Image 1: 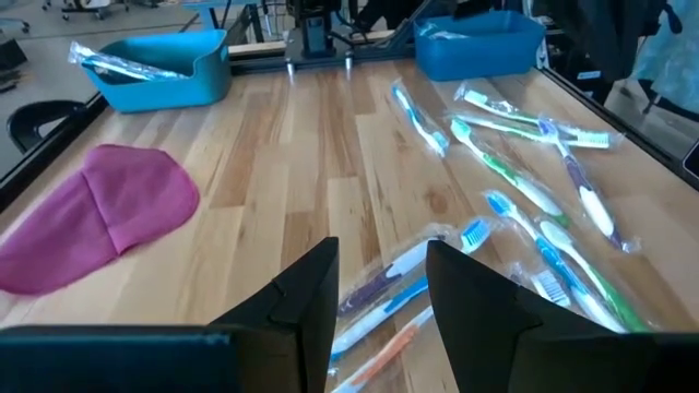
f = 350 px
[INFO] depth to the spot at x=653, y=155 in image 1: 383mm
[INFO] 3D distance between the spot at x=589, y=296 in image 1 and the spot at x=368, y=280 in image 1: 159mm
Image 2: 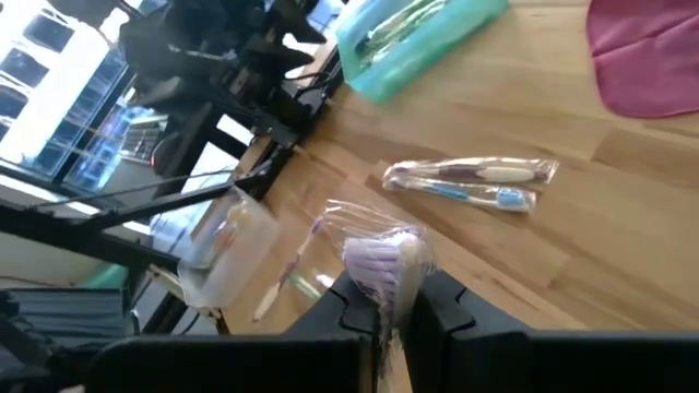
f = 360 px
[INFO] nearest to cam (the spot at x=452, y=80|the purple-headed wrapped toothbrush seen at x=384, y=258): the purple-headed wrapped toothbrush seen at x=384, y=258
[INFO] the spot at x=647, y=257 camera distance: 271mm
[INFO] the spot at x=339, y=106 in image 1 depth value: 532mm
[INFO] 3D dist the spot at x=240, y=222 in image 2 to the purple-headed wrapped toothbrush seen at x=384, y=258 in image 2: 505mm
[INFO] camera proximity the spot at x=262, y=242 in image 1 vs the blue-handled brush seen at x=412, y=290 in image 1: the blue-handled brush seen at x=412, y=290 in image 1
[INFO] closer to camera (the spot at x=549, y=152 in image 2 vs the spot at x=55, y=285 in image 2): the spot at x=549, y=152 in image 2
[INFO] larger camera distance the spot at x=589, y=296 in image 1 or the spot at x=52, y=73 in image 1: the spot at x=52, y=73 in image 1
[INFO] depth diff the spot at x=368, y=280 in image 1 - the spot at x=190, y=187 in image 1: -114mm
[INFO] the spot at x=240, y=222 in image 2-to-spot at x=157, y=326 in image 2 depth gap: 146mm
